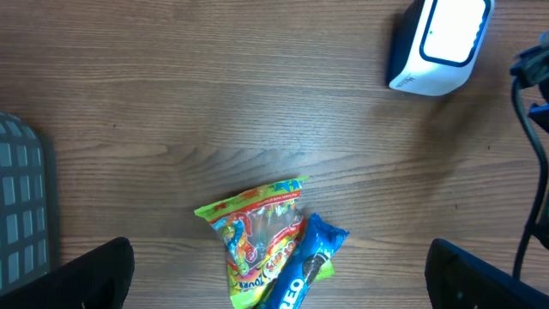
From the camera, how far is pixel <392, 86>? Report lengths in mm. Depth: 403mm.
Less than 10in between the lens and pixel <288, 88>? No.
